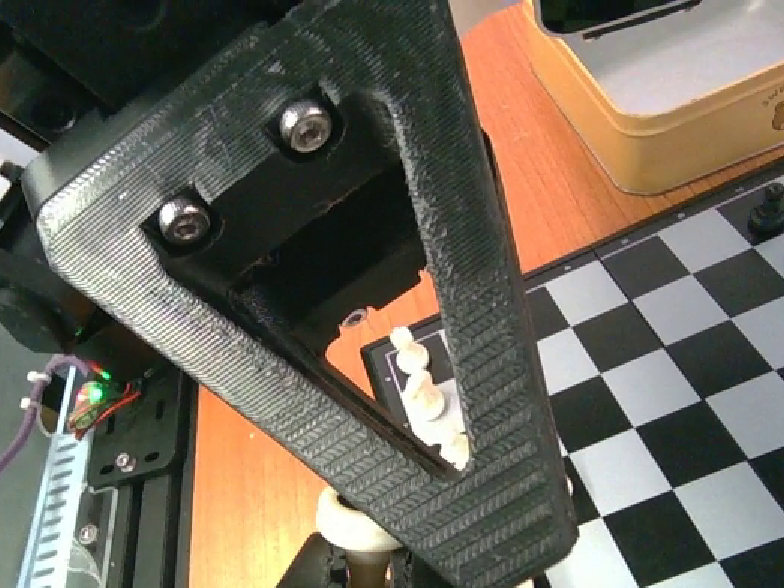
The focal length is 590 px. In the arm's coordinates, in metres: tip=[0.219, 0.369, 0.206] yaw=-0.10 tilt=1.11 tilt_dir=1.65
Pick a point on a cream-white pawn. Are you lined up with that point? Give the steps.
Cream-white pawn: pixel (412, 359)
Spot straight below the gripper: (372, 557)
Offset right in the image ~ -0.036 m (measured parallel to the ground, though from here the point appears right of the landing spot)
Offset up in the image ~ 0.153 m
Image right, in the arm's axes = (cos(yaw), sin(yaw)) = (cos(-0.10), sin(-0.10)) = (0.995, -0.100)
Image up, in the arm's axes = (-sin(yaw), cos(yaw)) = (0.100, 0.995)
Move = offset right * image right + offset up * image up = -0.036 * (0.995, -0.100) + 0.153 * (0.100, 0.995) = (-0.021, 0.156) m
Target = tip + move = (0.219, 0.369) + (-0.021, 0.156) = (0.198, 0.525) m
Distance to move = sqrt((-0.021)**2 + 0.156**2) = 0.157 m
Lined up (within 0.02 m)? 0.157 >= 0.02, so no
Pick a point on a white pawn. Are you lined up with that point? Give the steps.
White pawn: pixel (421, 396)
Spot straight below the gripper: (372, 557)
Offset right in the image ~ -0.032 m (measured parallel to the ground, though from here the point appears right of the landing spot)
Offset up in the image ~ 0.126 m
Image right, in the arm's axes = (cos(yaw), sin(yaw)) = (cos(-0.10), sin(-0.10)) = (0.995, -0.100)
Image up, in the arm's axes = (-sin(yaw), cos(yaw)) = (0.100, 0.995)
Move = offset right * image right + offset up * image up = -0.032 * (0.995, -0.100) + 0.126 * (0.100, 0.995) = (-0.019, 0.129) m
Target = tip + move = (0.219, 0.369) + (-0.019, 0.129) = (0.200, 0.498) m
Distance to move = sqrt((-0.019)**2 + 0.129**2) = 0.130 m
Lined up (within 0.02 m)? 0.130 >= 0.02, so no
